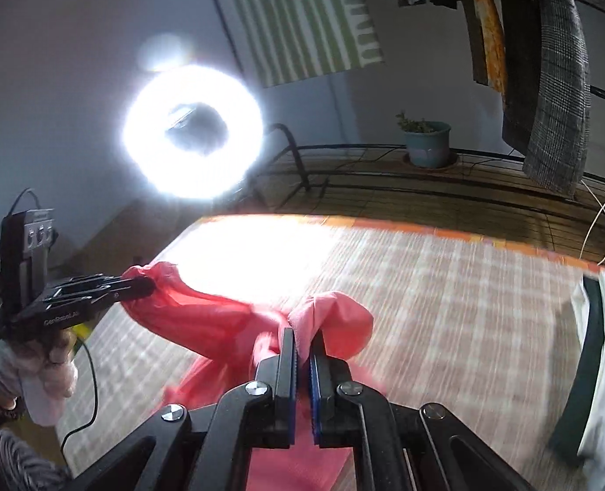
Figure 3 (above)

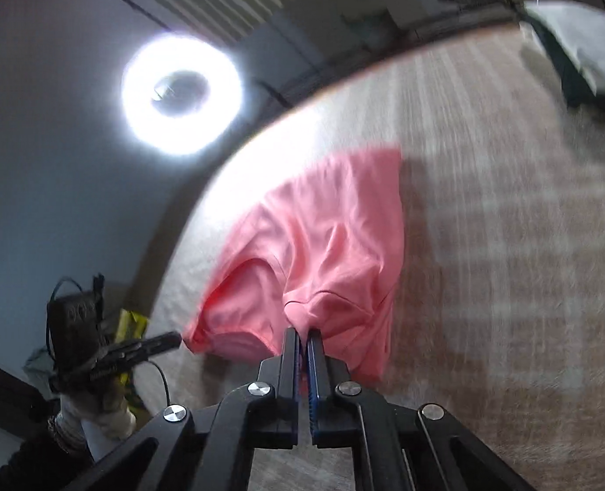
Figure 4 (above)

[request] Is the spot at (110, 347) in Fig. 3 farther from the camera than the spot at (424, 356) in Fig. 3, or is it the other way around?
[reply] The spot at (110, 347) in Fig. 3.
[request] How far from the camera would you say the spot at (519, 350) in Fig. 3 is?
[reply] 18.6 cm.
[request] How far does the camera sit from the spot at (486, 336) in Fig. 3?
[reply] 21.3 cm.
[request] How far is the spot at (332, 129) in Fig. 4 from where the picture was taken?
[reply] 34.2 cm.
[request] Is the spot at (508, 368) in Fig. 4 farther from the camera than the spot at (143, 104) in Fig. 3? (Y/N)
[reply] N.
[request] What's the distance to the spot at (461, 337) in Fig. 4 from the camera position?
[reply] 12.9 cm.
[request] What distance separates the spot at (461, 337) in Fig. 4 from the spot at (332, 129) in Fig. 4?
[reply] 30.2 cm.
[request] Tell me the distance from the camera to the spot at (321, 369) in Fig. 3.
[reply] 8.8 cm.
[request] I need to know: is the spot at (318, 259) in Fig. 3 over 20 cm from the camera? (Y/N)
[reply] Y.
